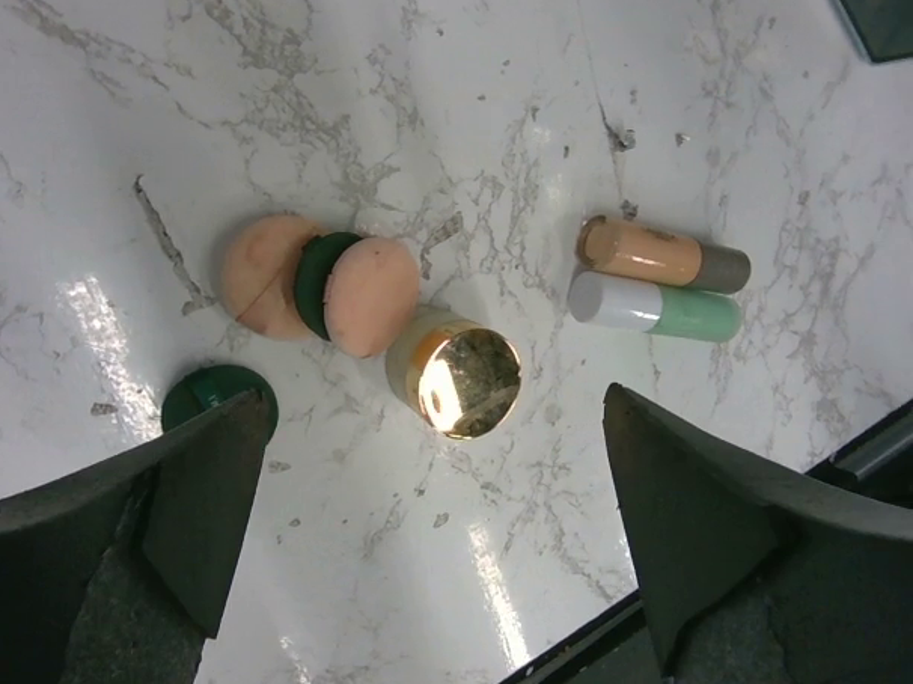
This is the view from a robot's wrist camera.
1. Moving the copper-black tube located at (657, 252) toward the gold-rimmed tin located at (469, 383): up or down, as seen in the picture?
down
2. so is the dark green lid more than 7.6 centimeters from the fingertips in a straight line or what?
yes
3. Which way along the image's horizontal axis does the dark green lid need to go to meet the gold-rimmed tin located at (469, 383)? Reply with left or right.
right
